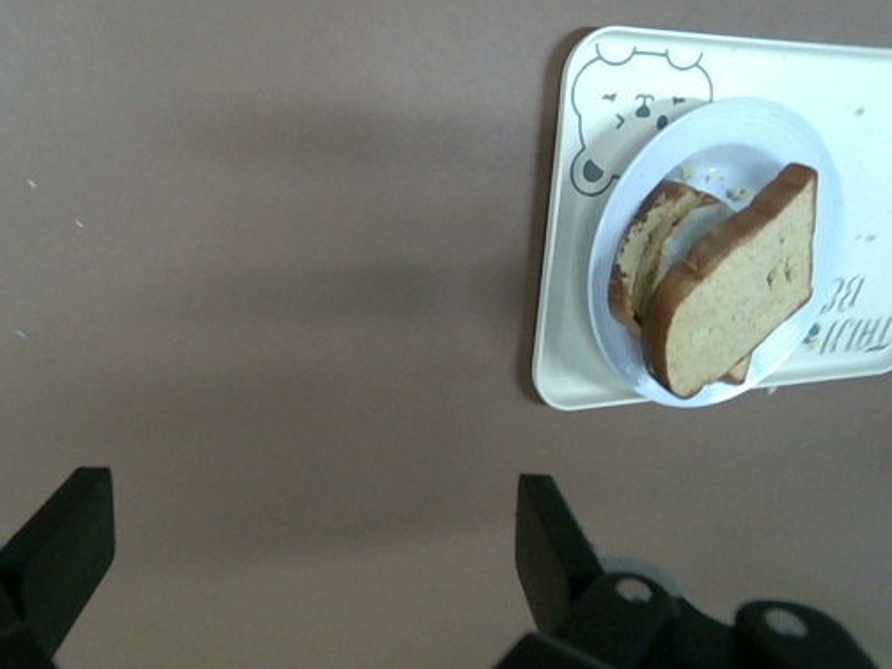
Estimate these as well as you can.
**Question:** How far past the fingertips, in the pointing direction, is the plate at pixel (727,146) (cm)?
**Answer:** 32.2 centimeters

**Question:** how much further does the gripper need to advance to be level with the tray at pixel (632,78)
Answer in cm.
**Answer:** 31.3 centimeters

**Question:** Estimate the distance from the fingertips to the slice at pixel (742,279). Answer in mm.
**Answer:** 356 millimeters

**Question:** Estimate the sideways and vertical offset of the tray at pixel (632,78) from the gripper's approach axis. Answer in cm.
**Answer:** 19.3 centimeters right, 15.1 centimeters up

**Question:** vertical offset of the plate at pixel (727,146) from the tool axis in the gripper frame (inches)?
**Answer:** 4.2 inches up

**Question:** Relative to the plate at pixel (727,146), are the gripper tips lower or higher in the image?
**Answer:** lower

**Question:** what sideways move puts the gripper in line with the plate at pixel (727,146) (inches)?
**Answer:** 10.5 inches right

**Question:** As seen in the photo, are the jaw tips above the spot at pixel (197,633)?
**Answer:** yes

